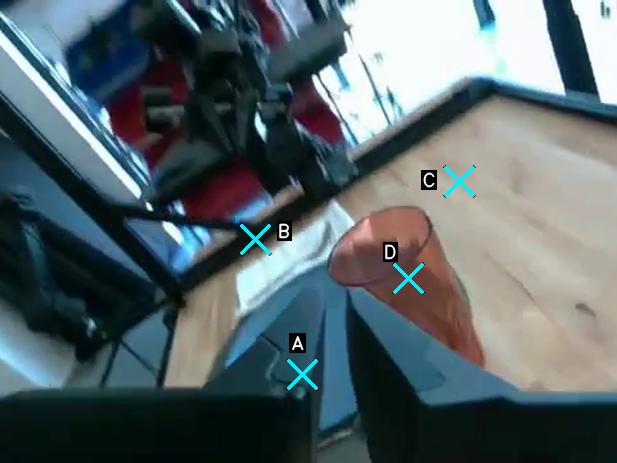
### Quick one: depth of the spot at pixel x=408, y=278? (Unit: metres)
The spot at pixel x=408, y=278 sits about 0.284 meters away.

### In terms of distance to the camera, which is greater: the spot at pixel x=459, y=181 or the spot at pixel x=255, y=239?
That would be the spot at pixel x=255, y=239.

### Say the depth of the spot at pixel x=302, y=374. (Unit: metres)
That's 0.061 meters.

